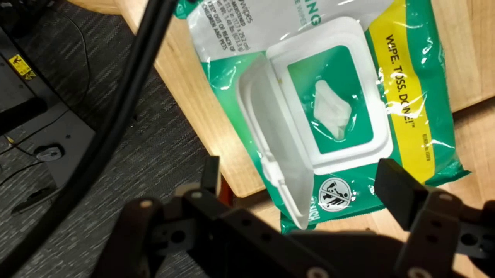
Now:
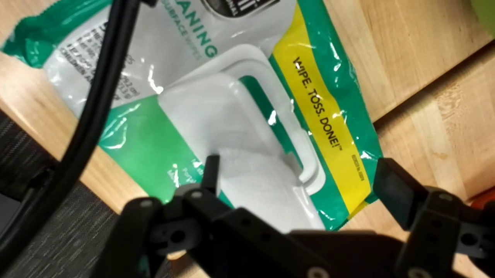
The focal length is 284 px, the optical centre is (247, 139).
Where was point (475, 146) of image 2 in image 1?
out of view
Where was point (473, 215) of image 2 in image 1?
on the gripper
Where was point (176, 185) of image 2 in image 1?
[261, 130]
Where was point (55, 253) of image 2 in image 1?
[125, 188]
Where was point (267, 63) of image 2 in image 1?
[362, 36]
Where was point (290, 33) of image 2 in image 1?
[389, 11]
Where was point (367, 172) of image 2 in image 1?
[435, 155]
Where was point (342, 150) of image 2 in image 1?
[415, 127]
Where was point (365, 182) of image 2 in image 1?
[430, 162]
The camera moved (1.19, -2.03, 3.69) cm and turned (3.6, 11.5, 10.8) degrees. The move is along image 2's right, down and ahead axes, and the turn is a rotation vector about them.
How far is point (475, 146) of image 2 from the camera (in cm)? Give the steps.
Same point in image 1: out of view, so can't triangulate
Depth ~ 28.6 cm
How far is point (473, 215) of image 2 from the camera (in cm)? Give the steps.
Same point in image 1: it moves with the camera, so can't triangulate
Depth ~ 11.2 cm
